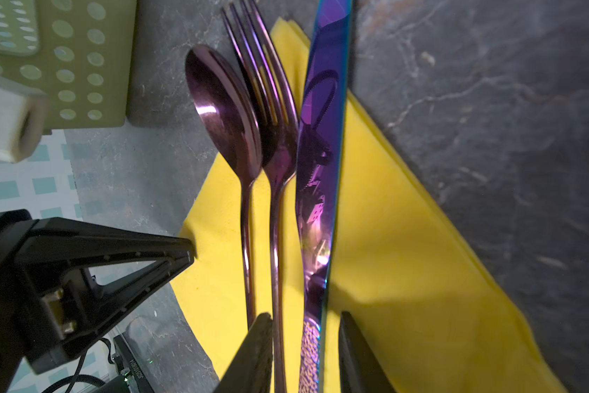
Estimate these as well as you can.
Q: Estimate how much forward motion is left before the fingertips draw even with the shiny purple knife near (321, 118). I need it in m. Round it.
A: 0.02 metres.
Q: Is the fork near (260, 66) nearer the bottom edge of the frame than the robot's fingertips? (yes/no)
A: No.
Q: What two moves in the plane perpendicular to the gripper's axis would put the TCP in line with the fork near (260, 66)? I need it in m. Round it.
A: Left: 0.02 metres, up: 0.09 metres.
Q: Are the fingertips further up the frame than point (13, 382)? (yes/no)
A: Yes.
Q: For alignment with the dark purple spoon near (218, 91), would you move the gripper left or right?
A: Left.
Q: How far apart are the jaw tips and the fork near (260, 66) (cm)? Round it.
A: 10 centimetres.
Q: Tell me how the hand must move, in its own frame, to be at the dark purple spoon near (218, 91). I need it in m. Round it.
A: Left: 0.03 metres, up: 0.08 metres, forward: 0.04 metres.
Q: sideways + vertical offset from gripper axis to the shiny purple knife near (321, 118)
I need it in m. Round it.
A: Right: 0.01 metres, up: 0.07 metres.
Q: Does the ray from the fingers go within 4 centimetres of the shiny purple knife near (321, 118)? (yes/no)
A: No.
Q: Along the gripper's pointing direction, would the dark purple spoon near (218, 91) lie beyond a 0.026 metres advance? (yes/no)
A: Yes.
